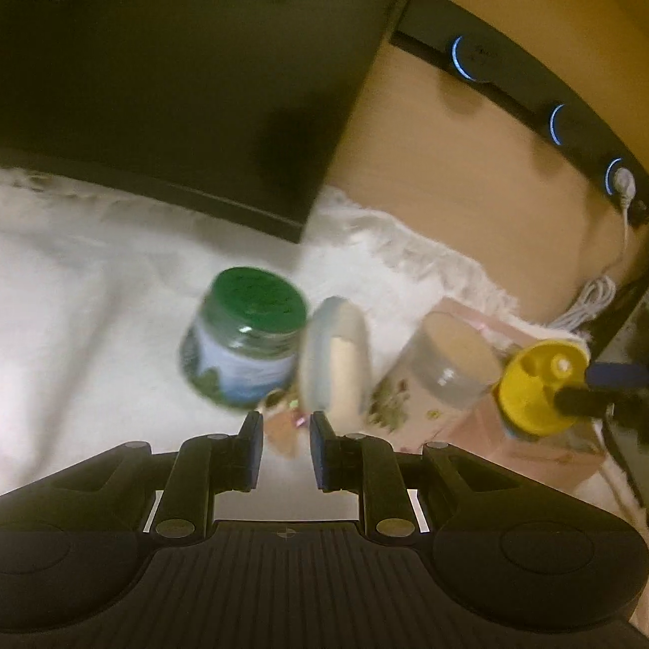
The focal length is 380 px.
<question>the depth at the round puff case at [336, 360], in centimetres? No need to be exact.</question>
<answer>22</answer>
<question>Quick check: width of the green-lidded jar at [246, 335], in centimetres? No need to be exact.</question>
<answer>7</answer>
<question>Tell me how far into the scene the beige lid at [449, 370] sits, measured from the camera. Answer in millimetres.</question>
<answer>228</answer>
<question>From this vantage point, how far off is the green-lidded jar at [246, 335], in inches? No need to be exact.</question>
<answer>8</answer>
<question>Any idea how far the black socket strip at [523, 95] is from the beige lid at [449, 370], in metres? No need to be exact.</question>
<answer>0.36</answer>
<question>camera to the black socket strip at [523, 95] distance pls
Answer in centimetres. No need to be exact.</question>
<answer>31</answer>
